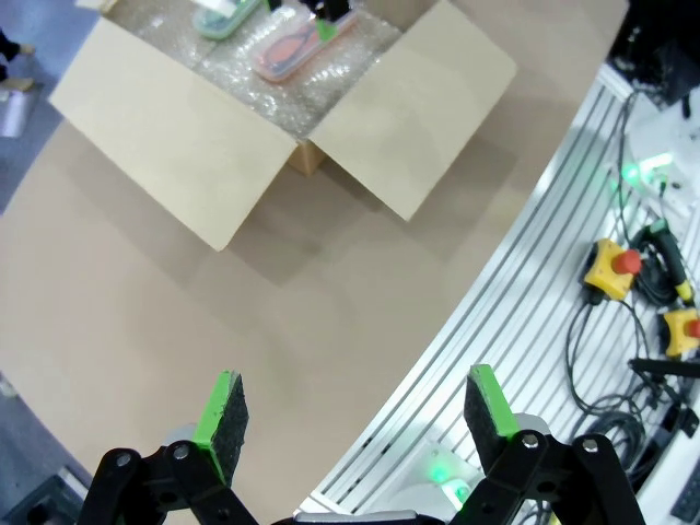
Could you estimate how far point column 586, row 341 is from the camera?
Roughly 59.3 cm.
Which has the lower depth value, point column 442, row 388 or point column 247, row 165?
Point column 247, row 165.
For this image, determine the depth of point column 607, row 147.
Roughly 63.7 cm.
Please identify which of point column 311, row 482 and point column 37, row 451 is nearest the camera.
Point column 311, row 482.
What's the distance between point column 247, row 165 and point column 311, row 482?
Roughly 35.2 cm.
